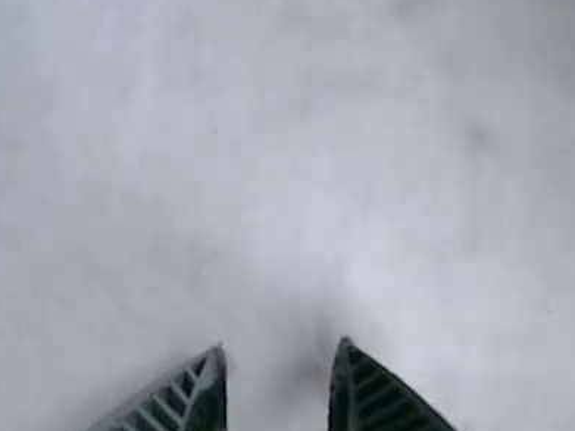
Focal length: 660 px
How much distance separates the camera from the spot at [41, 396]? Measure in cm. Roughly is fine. 15
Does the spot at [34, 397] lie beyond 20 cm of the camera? no
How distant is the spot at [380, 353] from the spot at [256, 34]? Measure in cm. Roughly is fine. 7
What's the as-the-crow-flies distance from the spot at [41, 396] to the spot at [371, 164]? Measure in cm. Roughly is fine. 9
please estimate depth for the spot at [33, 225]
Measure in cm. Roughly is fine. 14
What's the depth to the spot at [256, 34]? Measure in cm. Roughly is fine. 14
